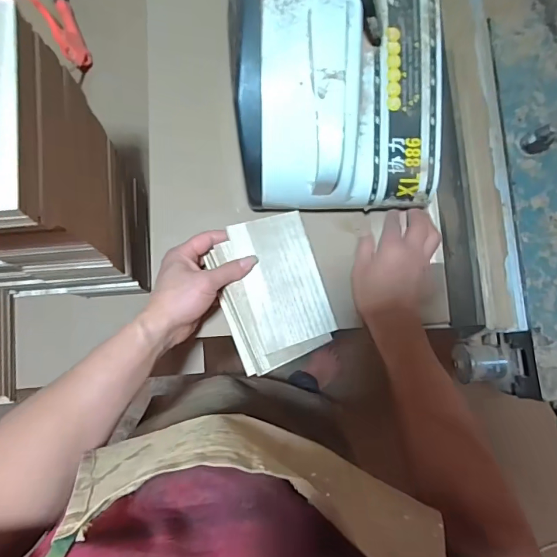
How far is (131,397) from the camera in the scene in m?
0.42

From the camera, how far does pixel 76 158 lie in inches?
16.30

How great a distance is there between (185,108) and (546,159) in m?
0.49

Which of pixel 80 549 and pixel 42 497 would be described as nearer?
pixel 80 549

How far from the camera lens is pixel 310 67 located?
0.44m

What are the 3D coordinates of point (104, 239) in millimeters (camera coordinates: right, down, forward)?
(-191, -43, 465)

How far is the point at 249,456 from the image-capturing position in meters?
0.26

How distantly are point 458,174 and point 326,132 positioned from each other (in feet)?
0.66

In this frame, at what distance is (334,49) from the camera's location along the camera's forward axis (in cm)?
43.2

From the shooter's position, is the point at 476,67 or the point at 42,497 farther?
the point at 476,67

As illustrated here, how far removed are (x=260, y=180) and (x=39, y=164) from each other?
22.8 centimetres

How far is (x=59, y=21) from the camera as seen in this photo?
0.72m

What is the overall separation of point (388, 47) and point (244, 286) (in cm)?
32.7

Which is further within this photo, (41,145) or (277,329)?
(277,329)

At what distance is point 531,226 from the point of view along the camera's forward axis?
1.795 ft

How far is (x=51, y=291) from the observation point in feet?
2.20

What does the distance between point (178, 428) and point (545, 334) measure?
1.493 ft

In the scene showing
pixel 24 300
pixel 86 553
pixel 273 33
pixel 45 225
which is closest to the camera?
pixel 86 553

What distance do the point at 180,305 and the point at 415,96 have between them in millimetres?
361

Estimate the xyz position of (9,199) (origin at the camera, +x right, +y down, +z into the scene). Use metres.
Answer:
(-0.180, -0.053, 0.283)

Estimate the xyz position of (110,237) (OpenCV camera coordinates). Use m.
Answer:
(-0.195, -0.048, 0.490)

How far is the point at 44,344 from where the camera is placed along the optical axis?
0.69m

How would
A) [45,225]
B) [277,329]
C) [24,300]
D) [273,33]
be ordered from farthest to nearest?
[24,300]
[277,329]
[273,33]
[45,225]
